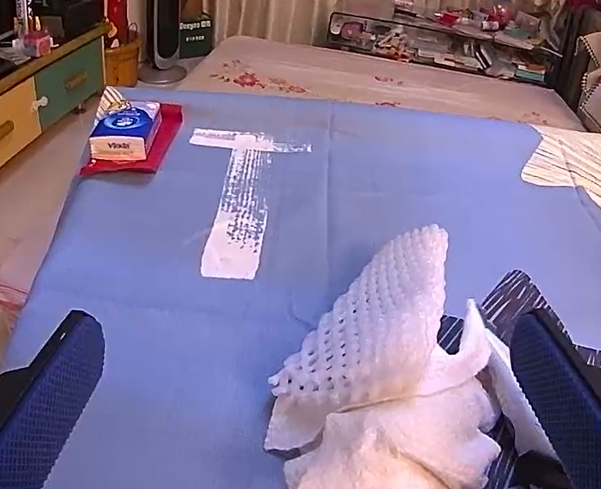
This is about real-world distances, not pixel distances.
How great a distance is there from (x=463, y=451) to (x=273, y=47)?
2515 millimetres

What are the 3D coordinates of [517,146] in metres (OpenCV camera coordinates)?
(0.239, -0.103, 0.510)

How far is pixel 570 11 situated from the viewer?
223.9 cm

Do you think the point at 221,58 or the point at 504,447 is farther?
the point at 221,58

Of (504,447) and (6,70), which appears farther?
(6,70)

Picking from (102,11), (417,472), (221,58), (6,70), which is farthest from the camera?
(221,58)

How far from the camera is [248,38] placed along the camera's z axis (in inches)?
100.73

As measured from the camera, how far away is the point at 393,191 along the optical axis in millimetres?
437

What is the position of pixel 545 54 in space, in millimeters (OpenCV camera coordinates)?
(1326, -983, 2337)

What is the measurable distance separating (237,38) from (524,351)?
2.796m

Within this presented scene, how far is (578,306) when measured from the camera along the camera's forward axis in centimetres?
34.1

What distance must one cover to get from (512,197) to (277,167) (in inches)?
8.87

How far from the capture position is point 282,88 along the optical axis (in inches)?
77.70

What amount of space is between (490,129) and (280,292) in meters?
0.336

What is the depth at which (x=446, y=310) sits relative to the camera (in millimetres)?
333

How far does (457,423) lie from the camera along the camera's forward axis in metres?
0.210

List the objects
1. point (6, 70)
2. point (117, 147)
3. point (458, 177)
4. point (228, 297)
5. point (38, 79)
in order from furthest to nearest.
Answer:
point (38, 79) > point (6, 70) > point (458, 177) > point (117, 147) > point (228, 297)

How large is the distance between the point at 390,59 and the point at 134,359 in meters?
2.445

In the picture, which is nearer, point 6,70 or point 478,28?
point 6,70

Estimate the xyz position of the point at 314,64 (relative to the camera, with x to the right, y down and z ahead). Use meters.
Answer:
(0.064, -0.845, 2.271)

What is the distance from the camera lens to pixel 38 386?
0.266 feet

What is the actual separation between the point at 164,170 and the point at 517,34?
2.517m

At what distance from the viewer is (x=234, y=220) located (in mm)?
387
